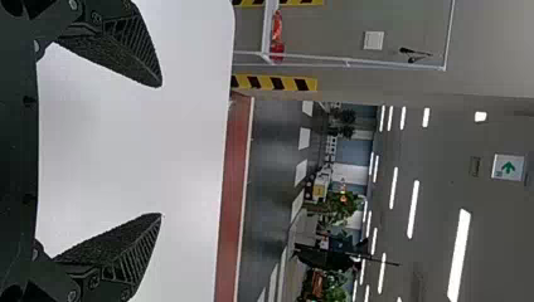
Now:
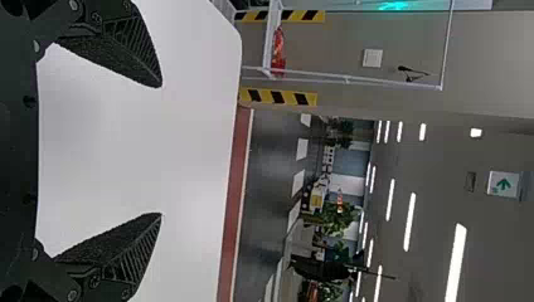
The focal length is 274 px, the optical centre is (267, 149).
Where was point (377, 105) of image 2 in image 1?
[378, 88]
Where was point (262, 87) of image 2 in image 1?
[262, 73]
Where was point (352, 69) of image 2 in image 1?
[352, 52]
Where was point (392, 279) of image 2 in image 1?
[396, 266]
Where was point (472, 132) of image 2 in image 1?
[477, 116]
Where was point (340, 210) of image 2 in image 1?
[343, 199]
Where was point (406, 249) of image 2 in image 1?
[409, 236]
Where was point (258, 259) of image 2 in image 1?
[263, 249]
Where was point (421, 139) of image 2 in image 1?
[424, 125]
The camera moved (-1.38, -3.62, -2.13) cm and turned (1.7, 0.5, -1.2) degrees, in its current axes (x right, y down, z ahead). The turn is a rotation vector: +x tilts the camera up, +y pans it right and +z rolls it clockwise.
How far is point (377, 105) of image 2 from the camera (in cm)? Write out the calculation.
Match in image 1: (378, 88)
Lens distortion: small
Without the rotation = (378, 88) rotated by (-1.7, -0.5, 1.2) degrees = (376, 99)
Disparity in y = 99 − 105 = -6 px, too small to triangulate
Estimated depth ≈ 195.0 cm
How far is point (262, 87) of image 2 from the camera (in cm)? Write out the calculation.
Match in image 1: (262, 73)
Lens distortion: small
Without the rotation = (262, 73) rotated by (-1.7, -0.5, 1.2) degrees = (261, 82)
Disparity in y = 82 − 87 = -5 px, too small to triangulate
Estimated depth ≈ 216.0 cm
